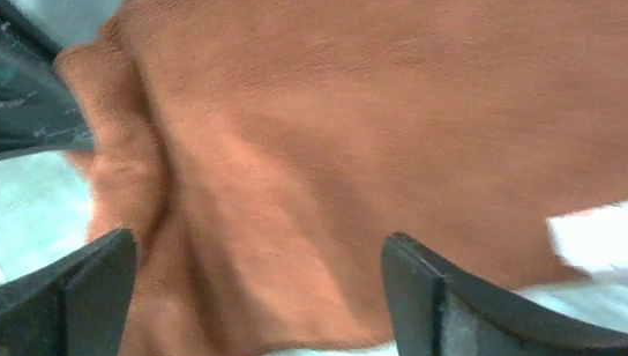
Input: Estimate depth: the spot at [506, 219]. (in centimetres) Answer in JSON.
Output: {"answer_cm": 17.6}
Input: What's the camera's distance to the spot at [181, 230]? (in centimetres) Answer in JSON.
Output: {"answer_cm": 21.6}
Input: I need to know: is the spot at [214, 198] over 16 cm from the camera? Answer in JSON.
Output: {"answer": true}
Input: In this picture, how far from the camera is the spot at [507, 68]? (in centimetres) Answer in JSON.
Output: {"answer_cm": 16.4}
Input: What distance separates the spot at [507, 68] from the spot at [231, 306]? (in centimetres) Answer in JSON.
Output: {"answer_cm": 14.7}
